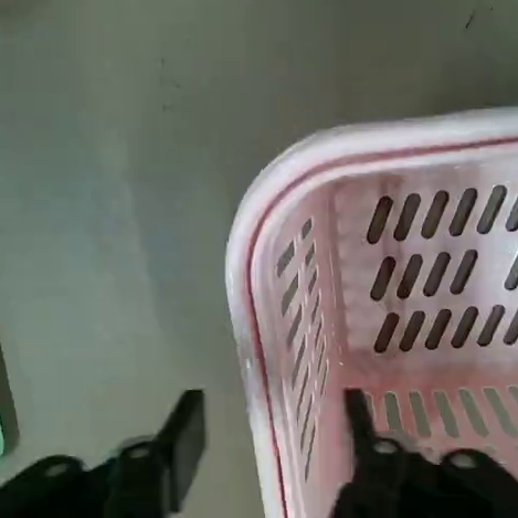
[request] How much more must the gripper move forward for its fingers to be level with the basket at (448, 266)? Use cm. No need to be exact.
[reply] 14
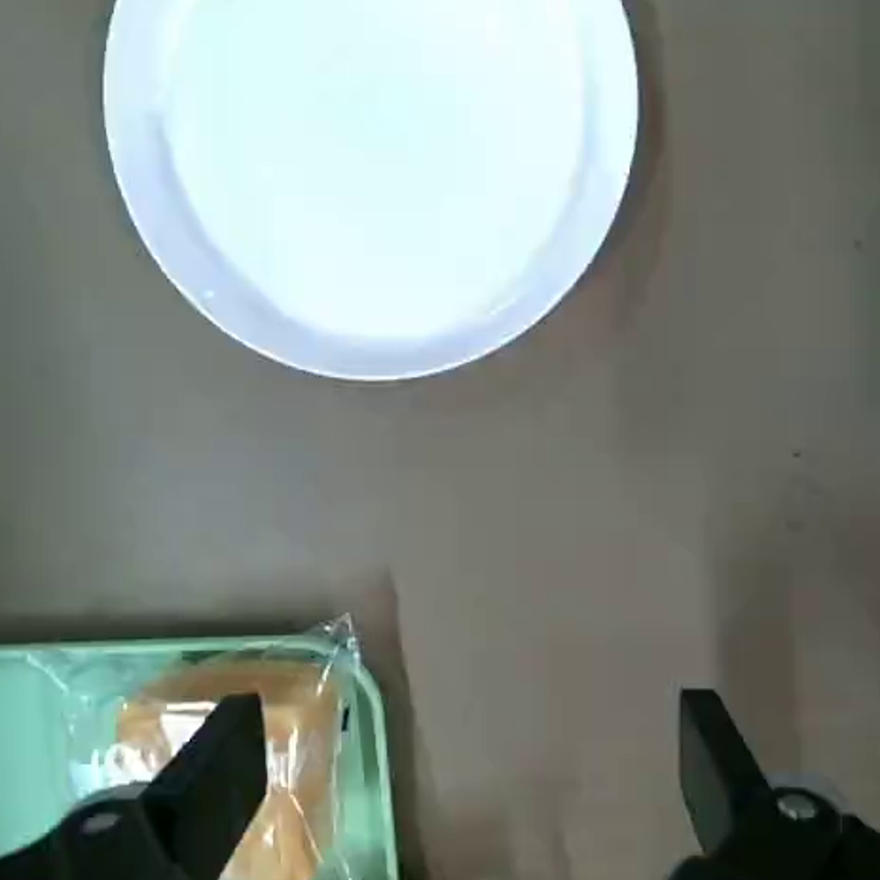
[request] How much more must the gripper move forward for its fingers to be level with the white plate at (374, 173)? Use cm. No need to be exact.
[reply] 13
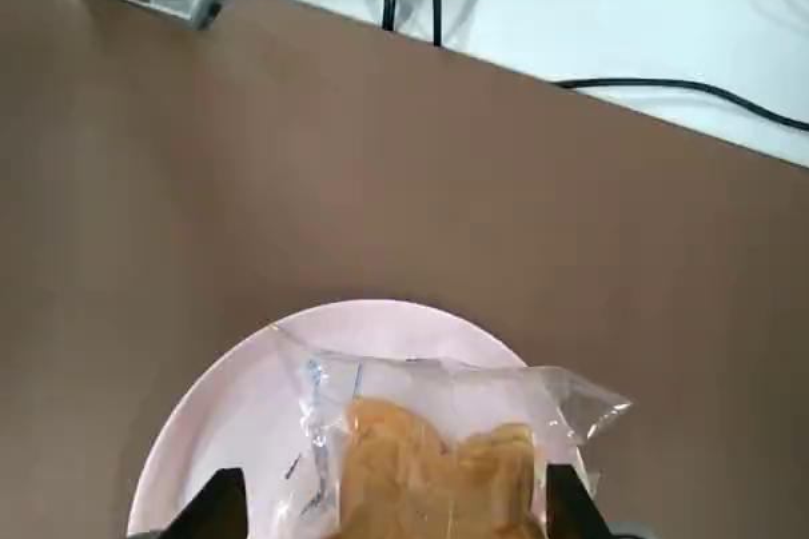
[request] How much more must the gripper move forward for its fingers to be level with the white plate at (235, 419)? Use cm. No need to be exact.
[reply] 7
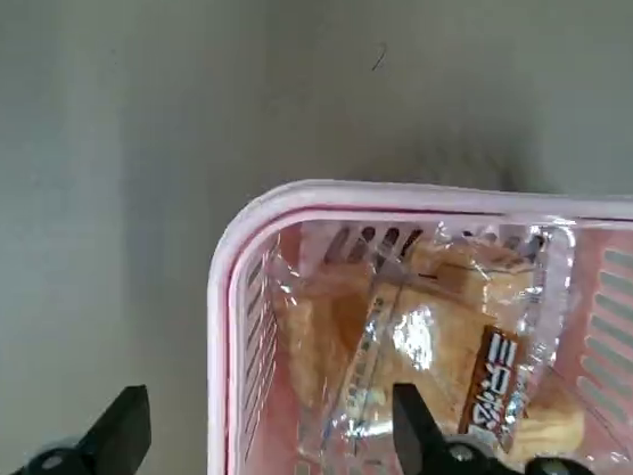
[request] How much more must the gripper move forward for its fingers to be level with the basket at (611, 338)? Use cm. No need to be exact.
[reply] 14
